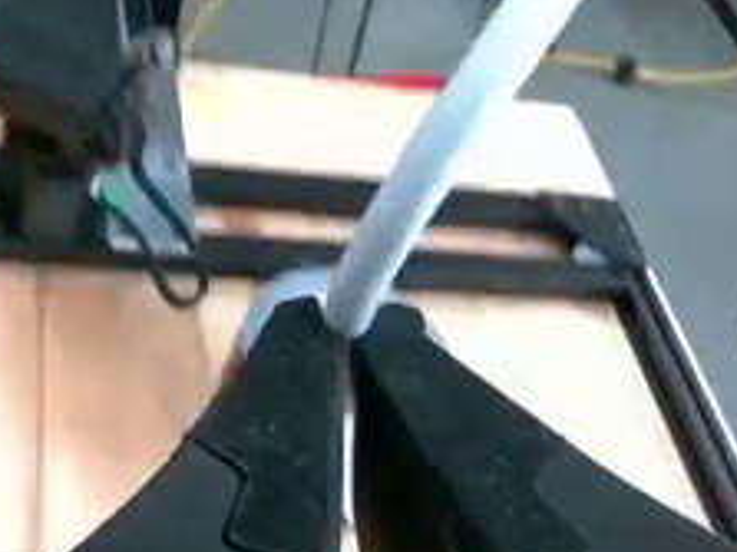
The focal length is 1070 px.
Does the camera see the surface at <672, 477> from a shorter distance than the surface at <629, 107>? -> Yes.
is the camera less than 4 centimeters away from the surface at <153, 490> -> No.
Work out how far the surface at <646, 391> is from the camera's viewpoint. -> 67.4 centimeters.
